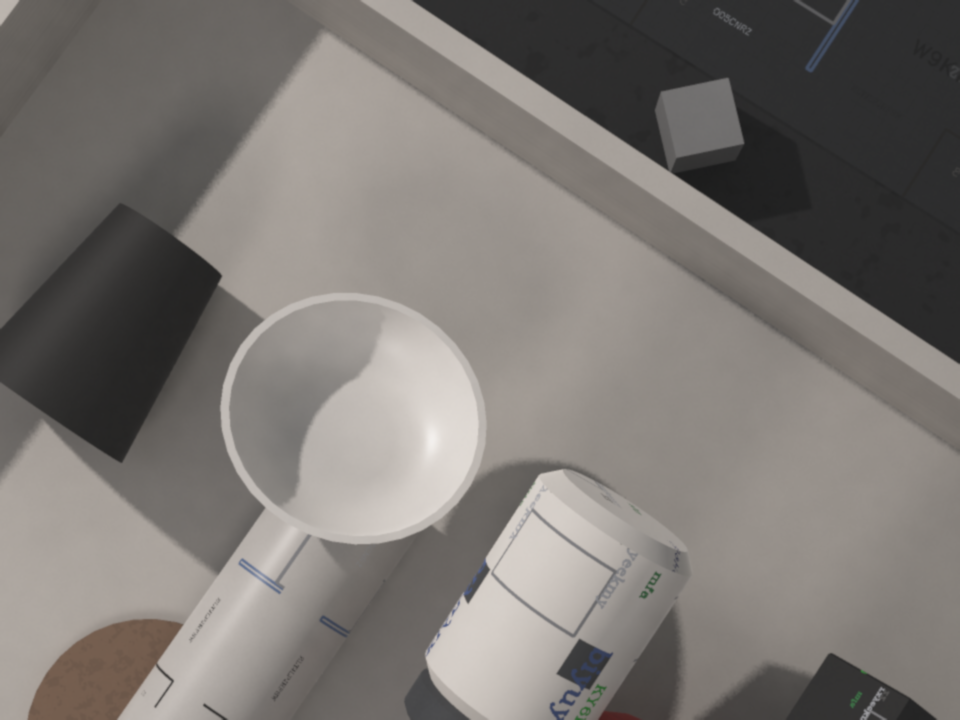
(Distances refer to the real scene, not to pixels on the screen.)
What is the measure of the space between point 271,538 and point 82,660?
102 millimetres

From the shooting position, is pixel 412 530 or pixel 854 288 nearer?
pixel 412 530

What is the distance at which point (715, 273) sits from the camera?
0.774 m

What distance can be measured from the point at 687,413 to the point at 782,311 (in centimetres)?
5.8

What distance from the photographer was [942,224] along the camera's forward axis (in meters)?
0.802

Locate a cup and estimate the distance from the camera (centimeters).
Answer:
(107, 329), 72.8 centimeters

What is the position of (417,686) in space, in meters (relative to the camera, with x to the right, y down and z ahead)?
(-0.022, 0.114, 0.688)

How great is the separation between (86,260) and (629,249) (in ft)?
0.706

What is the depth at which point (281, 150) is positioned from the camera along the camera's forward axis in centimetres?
80.2

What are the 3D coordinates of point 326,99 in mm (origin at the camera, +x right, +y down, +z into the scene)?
(-62, -106, 805)

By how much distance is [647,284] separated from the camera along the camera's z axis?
0.795m

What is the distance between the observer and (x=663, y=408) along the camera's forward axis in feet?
2.584

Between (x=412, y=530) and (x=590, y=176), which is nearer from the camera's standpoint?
(x=412, y=530)

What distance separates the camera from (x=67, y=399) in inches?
28.43

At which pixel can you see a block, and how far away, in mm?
[699,125], 779 mm

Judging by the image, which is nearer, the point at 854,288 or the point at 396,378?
the point at 396,378

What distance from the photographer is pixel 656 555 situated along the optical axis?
2.169 feet

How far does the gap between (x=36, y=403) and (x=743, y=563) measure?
0.915ft

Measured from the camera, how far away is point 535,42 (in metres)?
0.812
